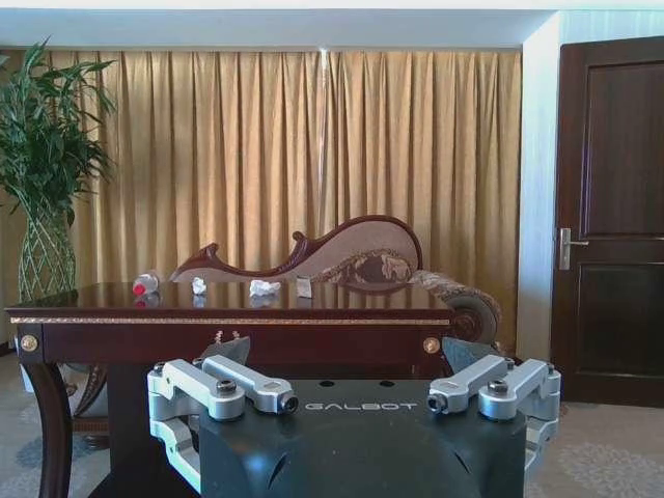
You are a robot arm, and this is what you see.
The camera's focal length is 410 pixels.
Q: Estimate the camera's range to the bottle at [145, 283].
a. 1.25 m
b. 2.73 m
A: a. 1.25 m
Q: camera to the surface at [267, 189] distance pls
a. 1.78 m
b. 3.19 m
A: b. 3.19 m
Q: Give me the depth of the surface at [113, 338].
a. 1.08 m
b. 1.98 m
c. 0.59 m
A: a. 1.08 m
Q: I'd like the distance from the camera to the surface at [101, 260].
a. 3.17 m
b. 5.99 m
A: a. 3.17 m
Q: Compute the depth of the surface at [128, 415] in camera coordinates.
a. 5.49 m
b. 1.48 m
c. 2.85 m
A: b. 1.48 m
Q: Estimate how far from the lens the surface at [626, 149] is.
a. 2.20 m
b. 3.98 m
A: a. 2.20 m
Q: What's the z-distance of the surface at [405, 51] from the camera?
a. 3.14 m
b. 6.04 m
A: a. 3.14 m
Q: What is the distance between the camera and the surface at [586, 100]?
a. 3.96 m
b. 2.23 m
A: b. 2.23 m
